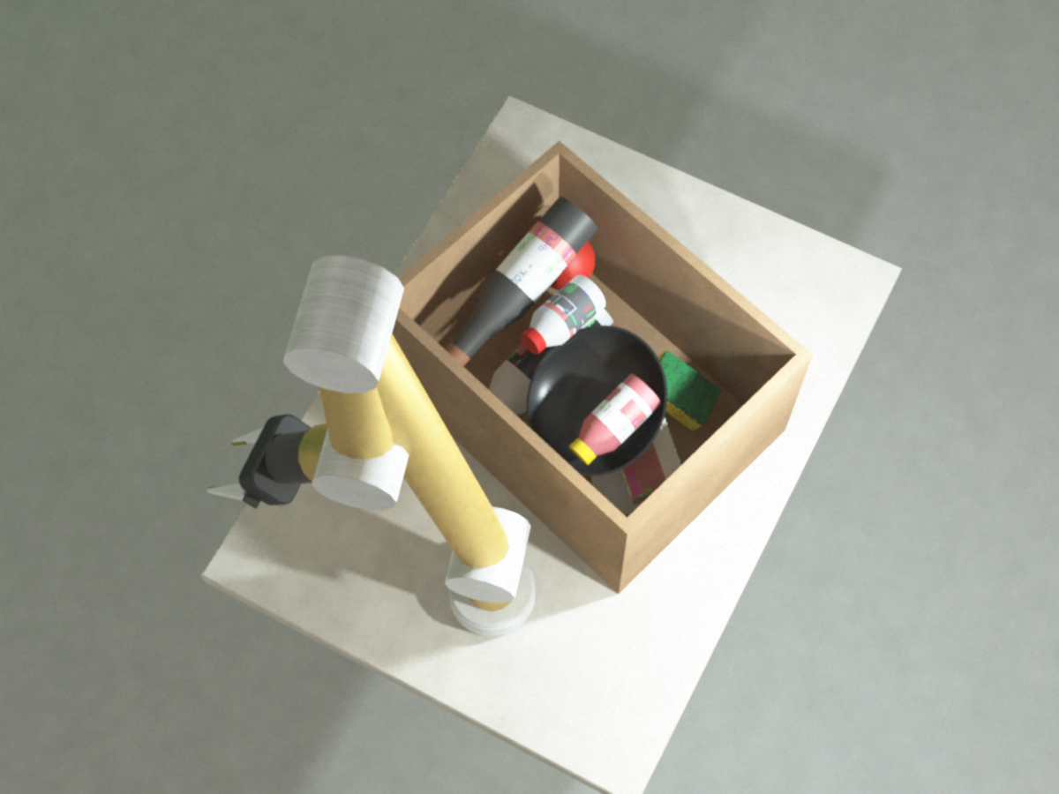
Looking at this photo, is pixel (x=616, y=136) or the bottle at (x=524, y=275) farther from where the picture was taken?
pixel (x=616, y=136)
Looking at this photo, is the sponge at (x=687, y=392) or pixel (x=394, y=289) farther from where the picture was taken?
the sponge at (x=687, y=392)
Looking at this photo, is pixel (x=97, y=137) or the bowl at (x=586, y=385) farther from where the picture was taken?
pixel (x=97, y=137)
Looking at this photo, is pixel (x=545, y=362) or pixel (x=870, y=241) farther from where the picture was taken?
pixel (x=870, y=241)
Between the sponge at (x=687, y=392) and the bottle at (x=524, y=275), what's the distance, in m?
0.26m
